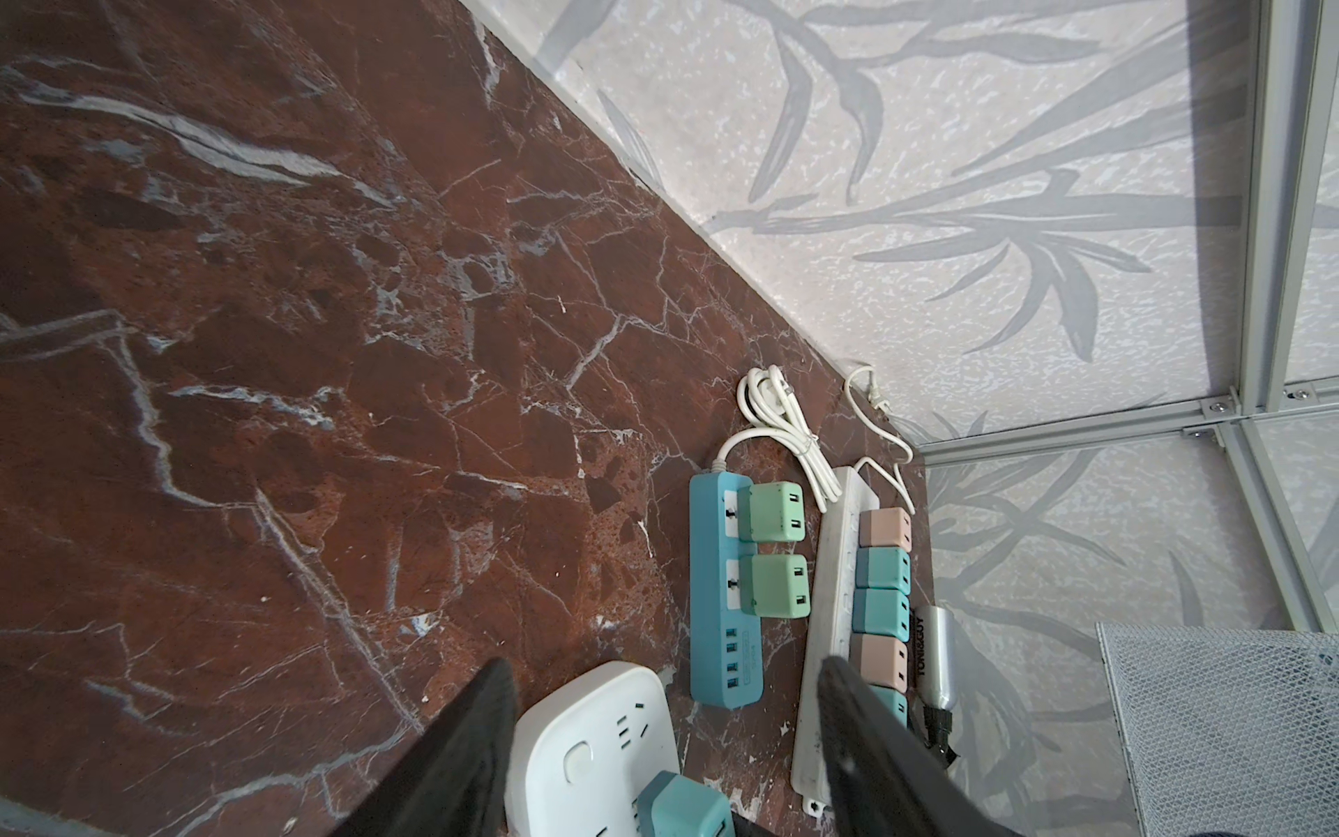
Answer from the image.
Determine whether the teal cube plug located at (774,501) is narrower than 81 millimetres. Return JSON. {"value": true}
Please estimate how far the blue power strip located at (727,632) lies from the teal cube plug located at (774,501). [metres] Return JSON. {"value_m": 0.098}
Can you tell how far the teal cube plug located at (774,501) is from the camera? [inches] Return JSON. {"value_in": 14.0}
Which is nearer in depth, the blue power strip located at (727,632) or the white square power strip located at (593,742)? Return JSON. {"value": "white square power strip"}
